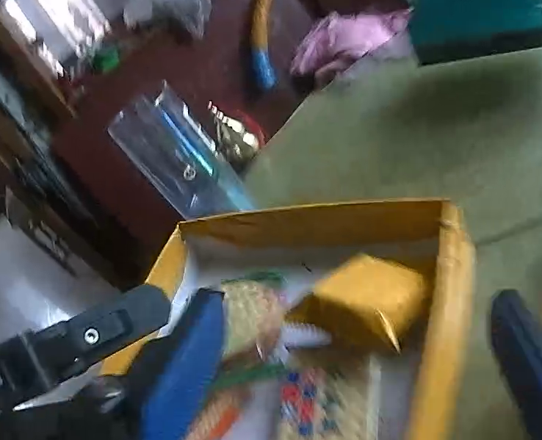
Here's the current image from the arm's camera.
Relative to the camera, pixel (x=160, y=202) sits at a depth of 49.3 in.
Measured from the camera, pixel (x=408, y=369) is 8.2 in away.
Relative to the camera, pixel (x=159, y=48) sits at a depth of 44.6 in.
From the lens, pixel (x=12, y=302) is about 104.1 in away.
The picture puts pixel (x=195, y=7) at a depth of 44.3 in.
